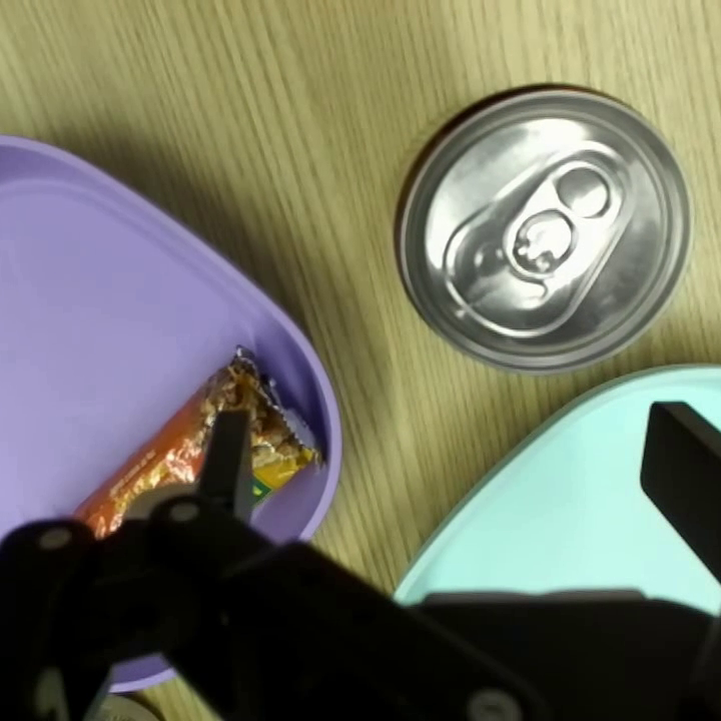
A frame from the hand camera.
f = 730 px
Which is the far one, the purple plate or the lid at 547,208?
Answer:
purple plate
need width of the lid at 547,208
Measure in cm. A rough figure will do. Just the number.
Answer:
5
